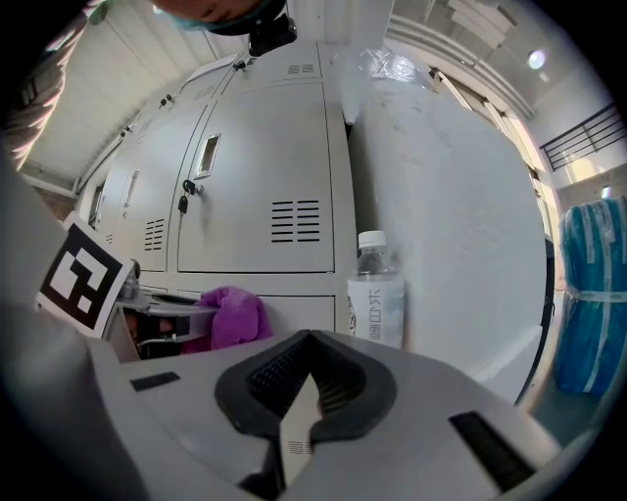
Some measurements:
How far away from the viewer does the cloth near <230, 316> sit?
136 mm.

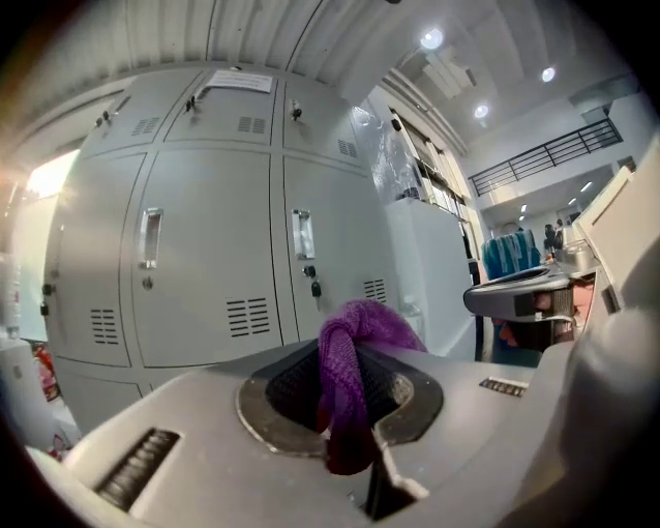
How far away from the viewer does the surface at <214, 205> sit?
231 mm.

